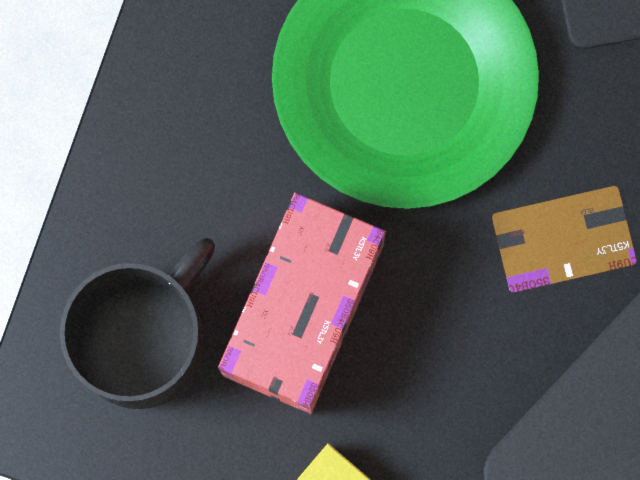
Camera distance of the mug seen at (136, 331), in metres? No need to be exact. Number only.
1.5
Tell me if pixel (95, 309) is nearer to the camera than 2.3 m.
Yep
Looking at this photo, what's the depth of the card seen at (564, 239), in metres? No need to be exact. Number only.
1.5
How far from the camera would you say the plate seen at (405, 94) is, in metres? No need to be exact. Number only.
1.5
